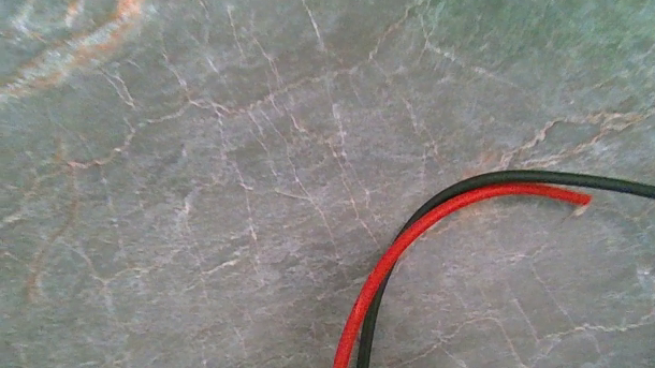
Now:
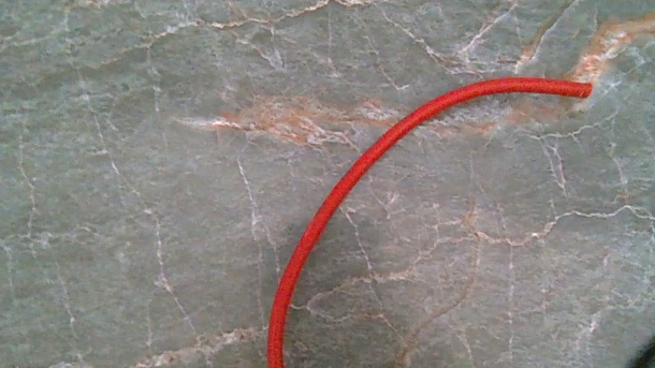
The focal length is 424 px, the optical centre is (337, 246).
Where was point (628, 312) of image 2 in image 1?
[215, 187]
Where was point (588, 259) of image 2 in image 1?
[169, 154]
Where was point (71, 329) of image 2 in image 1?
out of view
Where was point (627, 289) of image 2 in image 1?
[209, 168]
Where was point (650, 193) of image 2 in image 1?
[207, 85]
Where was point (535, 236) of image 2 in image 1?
[118, 151]
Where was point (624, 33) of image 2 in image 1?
out of view
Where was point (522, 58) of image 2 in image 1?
[70, 13]
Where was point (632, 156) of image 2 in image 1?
[185, 60]
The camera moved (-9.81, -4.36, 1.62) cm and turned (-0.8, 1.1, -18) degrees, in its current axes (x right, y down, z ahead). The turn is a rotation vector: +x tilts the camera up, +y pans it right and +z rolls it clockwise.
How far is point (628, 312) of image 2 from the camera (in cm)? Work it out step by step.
Match in image 1: (215, 187)
Lens distortion: small
Corrected for the turn = (215, 187) rotated by (0.8, -1.1, 18) degrees = (231, 144)
Disparity in x = 231 − 628 = -397 px
Pixels from centre = 231 − 337 = -106 px
Depth = (focal length × move right − pixels from centre × move ahead) / disparity = (424 × (-9.81) − (-106) × 1.62) / (-397) = (-4159.44 − (-171.72)) / (-397) = -3987.72 / (-397) = 10.0 cm
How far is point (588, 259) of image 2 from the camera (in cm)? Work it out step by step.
Match in image 1: (169, 154)
Lens distortion: small
Corrected for the turn = (169, 154) rotated by (0.8, -1.1, 18) degrees = (197, 98)
Disparity in x = 197 − 588 = -391 px
Pixels from centre = 197 − 337 = -140 px
Depth = (focal length × move right − pixels from centre × move ahead) / disparity = (424 × (-9.81) − (-140) × 1.62) / (-391) = (-4159.44 − (-226.8)) / (-391) = -3932.64 / (-391) = 10.1 cm
